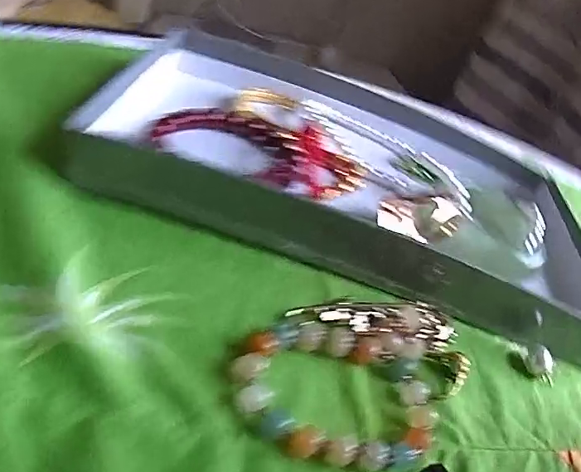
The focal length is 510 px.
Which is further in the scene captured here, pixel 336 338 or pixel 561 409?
pixel 561 409

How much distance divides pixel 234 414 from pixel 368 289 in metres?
0.093

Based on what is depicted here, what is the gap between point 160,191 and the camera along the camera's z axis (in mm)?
205

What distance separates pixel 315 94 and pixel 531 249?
174mm

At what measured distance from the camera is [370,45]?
3.568 ft

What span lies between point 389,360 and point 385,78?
951mm

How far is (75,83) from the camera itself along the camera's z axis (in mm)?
291

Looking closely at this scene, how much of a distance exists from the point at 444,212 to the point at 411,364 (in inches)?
4.21

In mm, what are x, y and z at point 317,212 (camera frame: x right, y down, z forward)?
(11, -9, 204)

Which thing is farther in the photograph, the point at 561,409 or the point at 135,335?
the point at 561,409

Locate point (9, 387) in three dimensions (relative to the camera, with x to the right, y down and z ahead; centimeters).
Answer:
(-8.2, 4.3, 12.9)

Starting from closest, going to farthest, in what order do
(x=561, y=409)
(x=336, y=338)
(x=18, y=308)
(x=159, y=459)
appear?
(x=159, y=459)
(x=18, y=308)
(x=336, y=338)
(x=561, y=409)

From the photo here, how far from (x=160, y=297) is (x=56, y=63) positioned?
22.0 centimetres

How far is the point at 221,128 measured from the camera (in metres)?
0.282

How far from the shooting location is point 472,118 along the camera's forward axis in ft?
2.861

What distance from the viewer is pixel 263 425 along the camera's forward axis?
150 mm

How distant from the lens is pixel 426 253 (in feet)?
0.686

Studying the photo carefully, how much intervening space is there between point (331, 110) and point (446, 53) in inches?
35.58

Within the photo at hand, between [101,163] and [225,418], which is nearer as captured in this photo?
[225,418]

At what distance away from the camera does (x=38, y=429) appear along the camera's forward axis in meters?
0.123

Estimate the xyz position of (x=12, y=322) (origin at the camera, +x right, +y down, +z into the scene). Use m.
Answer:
(-0.090, 0.026, 0.146)

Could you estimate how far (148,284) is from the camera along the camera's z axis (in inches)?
7.18

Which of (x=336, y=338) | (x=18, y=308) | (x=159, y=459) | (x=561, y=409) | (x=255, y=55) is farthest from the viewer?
(x=255, y=55)
